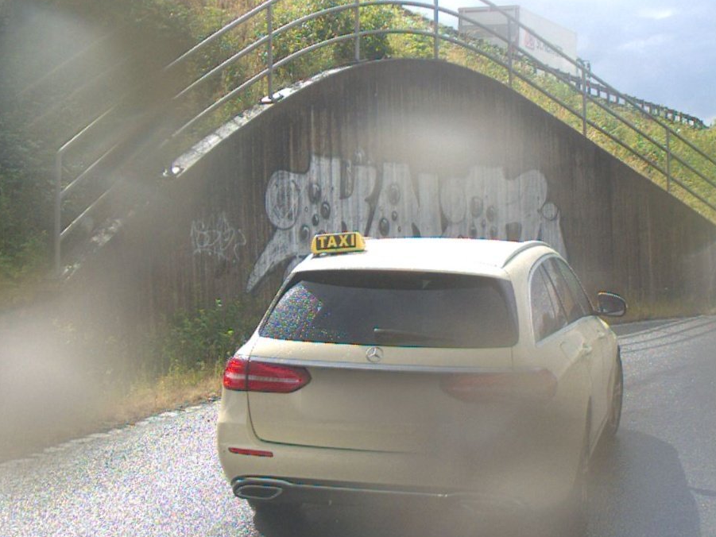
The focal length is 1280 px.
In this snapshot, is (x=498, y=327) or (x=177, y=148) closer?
(x=498, y=327)

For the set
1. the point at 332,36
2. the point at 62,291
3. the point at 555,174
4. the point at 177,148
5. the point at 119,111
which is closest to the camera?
the point at 62,291

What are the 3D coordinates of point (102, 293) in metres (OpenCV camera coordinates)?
(-2.69, 0.25, 13.55)

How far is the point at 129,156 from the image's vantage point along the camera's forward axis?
50.1ft

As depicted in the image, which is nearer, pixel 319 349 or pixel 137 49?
pixel 319 349

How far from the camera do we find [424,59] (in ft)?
64.5

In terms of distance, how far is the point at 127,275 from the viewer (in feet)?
45.6

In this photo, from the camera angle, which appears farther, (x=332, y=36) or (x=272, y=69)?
(x=332, y=36)

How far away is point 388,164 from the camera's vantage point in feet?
59.4

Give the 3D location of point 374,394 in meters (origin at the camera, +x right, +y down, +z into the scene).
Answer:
(0.08, 0.56, 6.00)

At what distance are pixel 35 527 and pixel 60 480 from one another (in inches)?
42.3

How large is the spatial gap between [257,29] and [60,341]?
770cm

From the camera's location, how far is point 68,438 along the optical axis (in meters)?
9.53

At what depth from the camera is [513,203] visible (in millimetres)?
20229

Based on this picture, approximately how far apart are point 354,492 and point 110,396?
5.66 meters

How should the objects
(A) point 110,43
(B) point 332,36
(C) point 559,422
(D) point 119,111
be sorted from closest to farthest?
(C) point 559,422 → (D) point 119,111 → (A) point 110,43 → (B) point 332,36

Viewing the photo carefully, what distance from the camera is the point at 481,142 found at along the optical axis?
19667 millimetres

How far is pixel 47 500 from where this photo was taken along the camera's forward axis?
7.50m

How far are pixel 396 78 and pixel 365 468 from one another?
1298 centimetres

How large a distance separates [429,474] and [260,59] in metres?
12.7

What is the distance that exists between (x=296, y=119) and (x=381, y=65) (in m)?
2.19

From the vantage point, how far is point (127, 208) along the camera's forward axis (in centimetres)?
1447

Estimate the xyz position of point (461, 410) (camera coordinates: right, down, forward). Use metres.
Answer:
(0.46, 0.61, 5.80)
